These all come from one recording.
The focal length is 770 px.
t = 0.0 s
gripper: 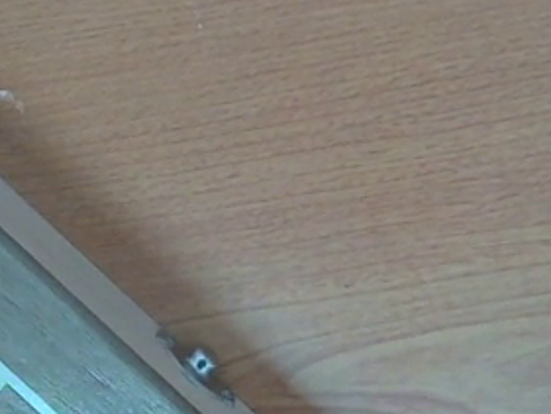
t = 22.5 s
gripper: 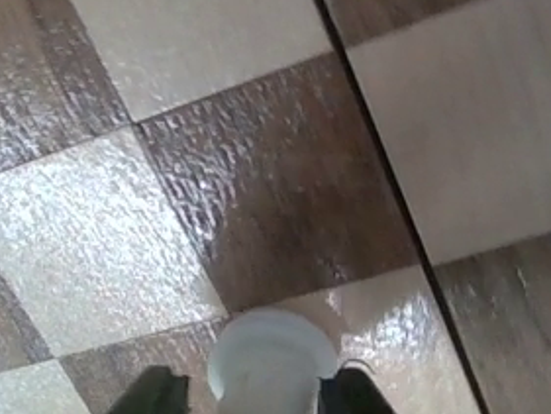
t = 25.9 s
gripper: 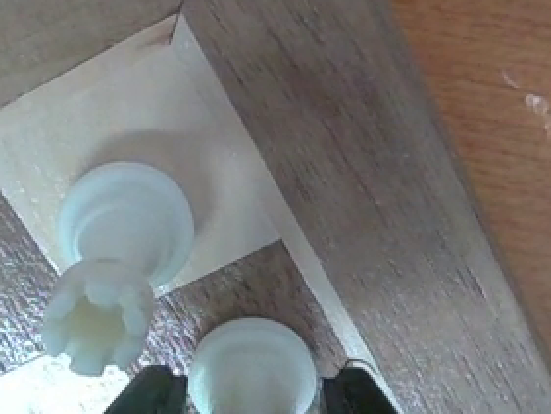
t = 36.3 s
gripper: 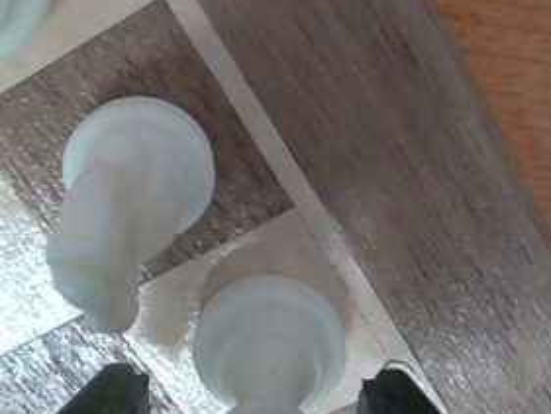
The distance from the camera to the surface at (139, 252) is 75 millimetres.
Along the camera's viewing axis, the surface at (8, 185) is 96 millimetres out.
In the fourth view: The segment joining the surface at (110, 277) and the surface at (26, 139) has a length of 34 millimetres.
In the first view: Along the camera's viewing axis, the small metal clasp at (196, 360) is 201 millimetres out.
